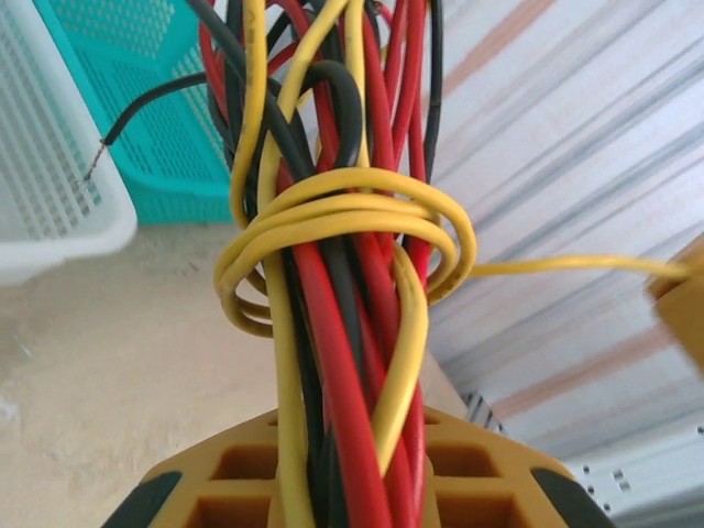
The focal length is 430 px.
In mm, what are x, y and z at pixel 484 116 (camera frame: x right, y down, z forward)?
(229, -243, 714)

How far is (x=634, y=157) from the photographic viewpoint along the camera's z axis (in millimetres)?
628

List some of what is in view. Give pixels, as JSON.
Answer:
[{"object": "cables", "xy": [342, 331]}]

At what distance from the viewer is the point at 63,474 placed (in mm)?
284

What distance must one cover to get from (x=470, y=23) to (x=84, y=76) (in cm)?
59.3

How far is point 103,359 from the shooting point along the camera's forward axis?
0.35 metres

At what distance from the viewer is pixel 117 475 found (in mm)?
306

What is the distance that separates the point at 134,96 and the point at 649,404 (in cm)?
88.6

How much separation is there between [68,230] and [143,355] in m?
0.12

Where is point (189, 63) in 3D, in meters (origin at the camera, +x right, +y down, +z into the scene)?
(-0.230, -0.288, 0.620)

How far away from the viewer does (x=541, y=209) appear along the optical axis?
697 millimetres

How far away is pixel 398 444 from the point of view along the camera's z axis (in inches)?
2.04

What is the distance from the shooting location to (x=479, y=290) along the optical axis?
30.09 inches

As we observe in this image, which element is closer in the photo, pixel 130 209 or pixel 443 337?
pixel 130 209

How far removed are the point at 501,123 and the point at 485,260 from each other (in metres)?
0.23

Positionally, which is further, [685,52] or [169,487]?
[685,52]

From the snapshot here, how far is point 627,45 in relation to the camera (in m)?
0.61

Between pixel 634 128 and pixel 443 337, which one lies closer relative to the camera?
pixel 634 128
